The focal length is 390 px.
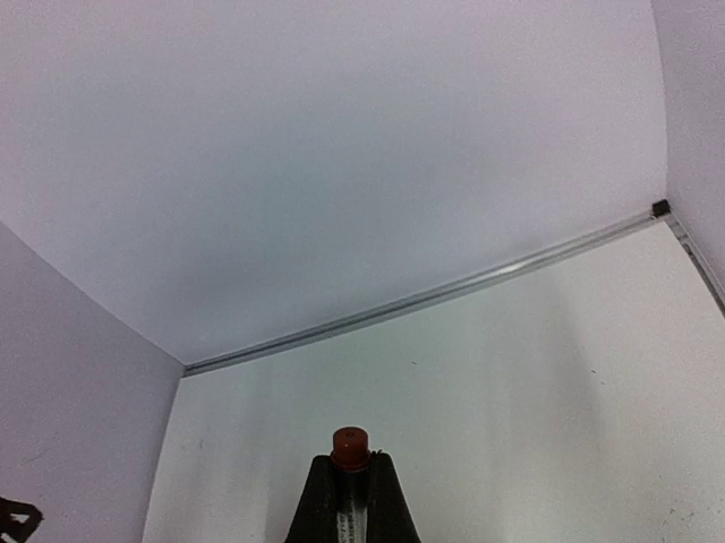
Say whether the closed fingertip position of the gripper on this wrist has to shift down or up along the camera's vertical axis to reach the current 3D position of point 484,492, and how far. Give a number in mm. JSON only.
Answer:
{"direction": "down", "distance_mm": 224}

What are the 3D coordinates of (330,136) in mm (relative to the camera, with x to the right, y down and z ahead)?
(-31, -179, 491)

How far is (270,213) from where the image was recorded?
591 mm

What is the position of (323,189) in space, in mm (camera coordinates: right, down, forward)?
(-44, -120, 555)

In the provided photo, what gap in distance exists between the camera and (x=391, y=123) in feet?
1.55

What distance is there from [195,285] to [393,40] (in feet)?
1.88

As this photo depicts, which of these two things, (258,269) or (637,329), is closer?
(637,329)

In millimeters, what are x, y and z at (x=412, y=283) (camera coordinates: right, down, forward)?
(105, 19, 690)

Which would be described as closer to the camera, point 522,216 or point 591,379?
point 591,379

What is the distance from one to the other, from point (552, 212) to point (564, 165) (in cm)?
8.5

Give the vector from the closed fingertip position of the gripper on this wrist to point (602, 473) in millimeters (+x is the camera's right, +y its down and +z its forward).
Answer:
(289, 185, 258)

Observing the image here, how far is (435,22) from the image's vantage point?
0.37 meters

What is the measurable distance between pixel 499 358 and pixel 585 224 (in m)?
0.27

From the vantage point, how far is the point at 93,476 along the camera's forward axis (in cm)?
63.1

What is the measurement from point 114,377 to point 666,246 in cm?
113.2

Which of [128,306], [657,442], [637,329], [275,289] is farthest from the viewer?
[128,306]

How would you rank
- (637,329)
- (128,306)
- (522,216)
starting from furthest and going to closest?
(128,306), (522,216), (637,329)

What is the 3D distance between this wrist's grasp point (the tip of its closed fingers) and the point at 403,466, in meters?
0.47

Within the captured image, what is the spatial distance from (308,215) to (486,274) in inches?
12.21

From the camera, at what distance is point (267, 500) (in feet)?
1.86

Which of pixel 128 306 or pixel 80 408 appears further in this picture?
pixel 128 306

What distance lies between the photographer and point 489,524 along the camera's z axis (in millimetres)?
387

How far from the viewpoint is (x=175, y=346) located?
3.003ft

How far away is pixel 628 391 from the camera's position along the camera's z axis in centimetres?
39.2

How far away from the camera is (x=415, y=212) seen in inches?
22.68

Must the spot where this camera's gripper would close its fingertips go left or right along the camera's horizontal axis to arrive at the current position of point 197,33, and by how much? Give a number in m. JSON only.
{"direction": "left", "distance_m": 0.190}

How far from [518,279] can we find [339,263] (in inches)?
11.80
